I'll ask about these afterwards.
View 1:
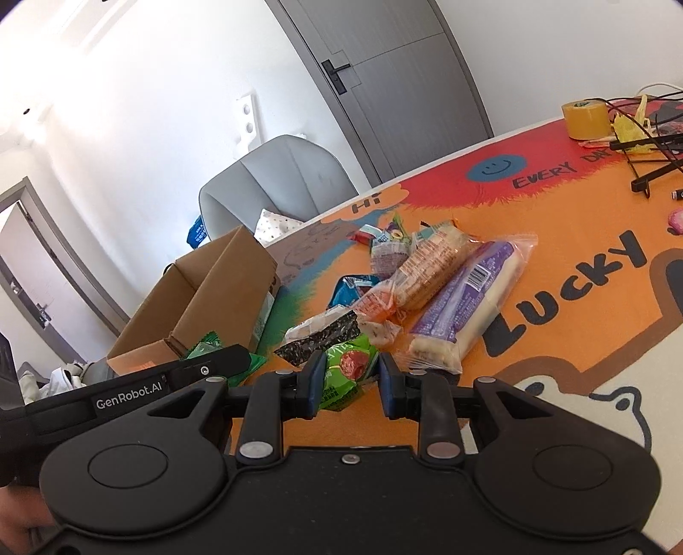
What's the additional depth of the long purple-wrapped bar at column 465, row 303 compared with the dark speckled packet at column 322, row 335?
My estimate is 0.056 m.
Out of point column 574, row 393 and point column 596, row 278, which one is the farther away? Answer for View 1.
I'd go with point column 596, row 278.
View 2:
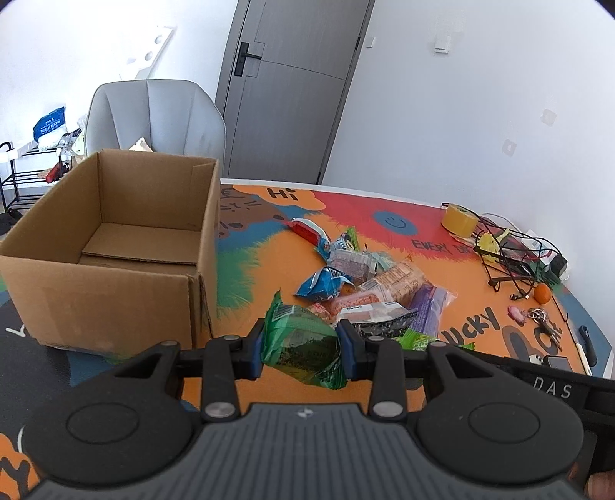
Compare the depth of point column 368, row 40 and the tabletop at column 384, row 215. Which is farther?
It would be point column 368, row 40.
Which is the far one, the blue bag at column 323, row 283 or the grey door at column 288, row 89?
It's the grey door.
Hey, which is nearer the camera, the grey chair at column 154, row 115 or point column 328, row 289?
Point column 328, row 289 is nearer the lens.
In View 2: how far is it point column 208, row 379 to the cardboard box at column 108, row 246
Roughly 0.274 m.
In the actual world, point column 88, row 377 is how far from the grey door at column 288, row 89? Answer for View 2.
1.883 m or so.
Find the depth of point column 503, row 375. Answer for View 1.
0.183 m, roughly.
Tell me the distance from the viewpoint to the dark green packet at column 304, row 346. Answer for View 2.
0.127 m or so.
